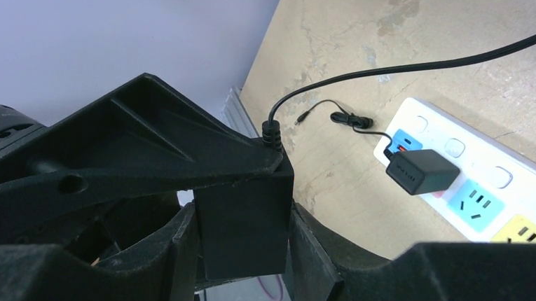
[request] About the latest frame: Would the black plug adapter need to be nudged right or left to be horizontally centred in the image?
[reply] left
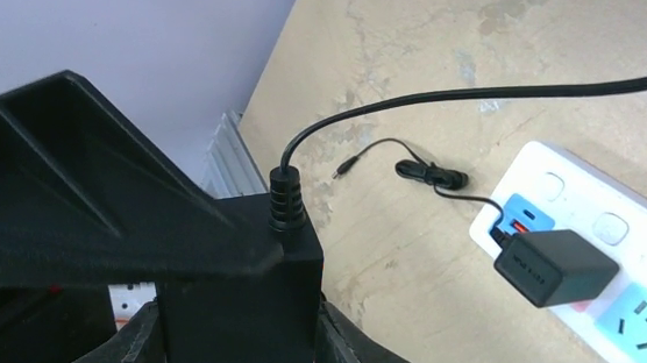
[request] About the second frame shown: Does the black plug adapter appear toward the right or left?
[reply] right
